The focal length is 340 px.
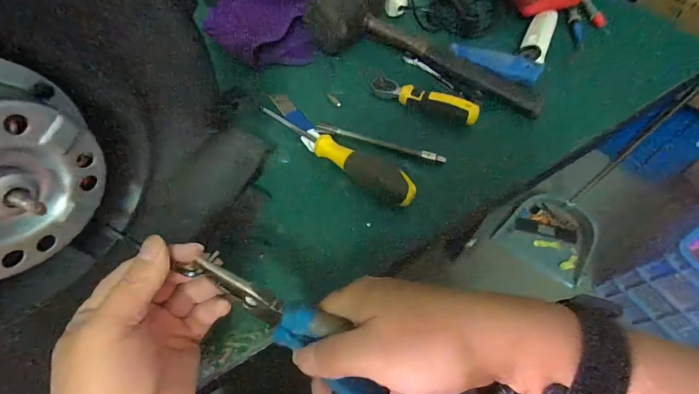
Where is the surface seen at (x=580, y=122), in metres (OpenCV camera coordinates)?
(0.784, -0.251, 1.147)

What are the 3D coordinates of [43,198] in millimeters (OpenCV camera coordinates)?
(-163, 1, 180)

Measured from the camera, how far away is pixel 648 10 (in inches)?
38.63

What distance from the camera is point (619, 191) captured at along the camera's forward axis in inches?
38.46

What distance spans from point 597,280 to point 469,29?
100.7 centimetres

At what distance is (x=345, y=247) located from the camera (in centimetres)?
31.4

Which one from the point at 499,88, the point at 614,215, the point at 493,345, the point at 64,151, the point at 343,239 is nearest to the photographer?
the point at 493,345

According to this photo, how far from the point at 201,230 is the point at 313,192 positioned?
10.7cm

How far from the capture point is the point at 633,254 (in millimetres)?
949

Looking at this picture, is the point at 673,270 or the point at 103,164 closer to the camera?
the point at 103,164

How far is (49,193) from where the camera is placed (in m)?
0.18

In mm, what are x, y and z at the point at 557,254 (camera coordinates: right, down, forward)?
(695, 191, 1135)

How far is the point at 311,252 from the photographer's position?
0.31m

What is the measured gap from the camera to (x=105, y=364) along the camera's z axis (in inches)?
6.59

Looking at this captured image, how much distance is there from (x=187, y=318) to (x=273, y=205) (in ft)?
0.41

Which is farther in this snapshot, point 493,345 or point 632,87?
point 632,87

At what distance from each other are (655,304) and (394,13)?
1037 mm

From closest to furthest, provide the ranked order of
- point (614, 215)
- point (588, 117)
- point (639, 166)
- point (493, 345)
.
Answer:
point (493, 345) < point (639, 166) < point (614, 215) < point (588, 117)

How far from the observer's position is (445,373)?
154mm

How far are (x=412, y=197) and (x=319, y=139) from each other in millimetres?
111

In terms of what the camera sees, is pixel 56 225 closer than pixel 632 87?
Yes

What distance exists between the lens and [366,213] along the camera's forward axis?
0.32 metres

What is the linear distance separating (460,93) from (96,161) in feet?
1.18
